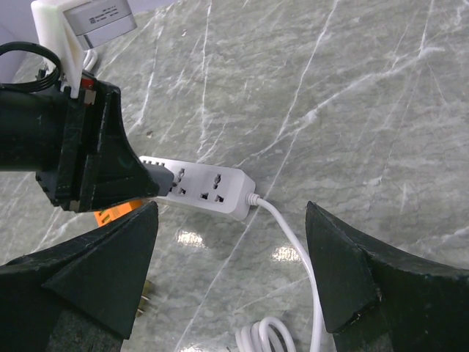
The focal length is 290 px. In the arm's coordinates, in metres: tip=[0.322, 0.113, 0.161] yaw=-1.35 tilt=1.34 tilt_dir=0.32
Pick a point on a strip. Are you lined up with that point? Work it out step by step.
Strip: pixel (208, 186)
Spot straight below the gripper: (294, 254)
Error right in the image ~ -0.085 m
Error up in the image ~ 0.075 m
Image right, in the arm's axes = (cos(yaw), sin(yaw)) = (cos(-1.35), sin(-1.35)) = (0.219, -0.976)
Image up, in the arm's axes = (-sin(yaw), cos(yaw)) = (0.976, 0.219)
Move = error right * image right + error up * image up = -0.085 * (0.219, -0.976) + 0.075 * (0.976, 0.219) = (0.055, 0.099) m
Target = tip + move = (0.322, 0.113) + (0.055, 0.099) = (0.377, 0.212) m
Length of the move = sqrt(0.055**2 + 0.099**2) = 0.113 m
Lined up (within 0.02 m)? 0.113 >= 0.02, so no
